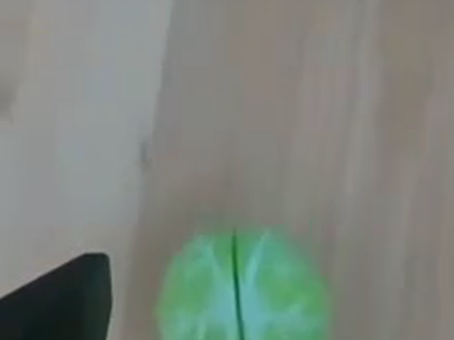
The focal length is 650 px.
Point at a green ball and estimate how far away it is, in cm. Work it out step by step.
Location: (241, 307)
Edge pixels: (156, 311), (329, 311)
Span in the image = 329 - 156 = 173 px
True span: about 5.3 cm
Depth = focal length * true span / span in the image = 650 * 5.3 / 173 = 19.9 cm
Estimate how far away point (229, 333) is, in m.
0.188
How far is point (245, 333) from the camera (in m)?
0.188
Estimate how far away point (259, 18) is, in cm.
21.9
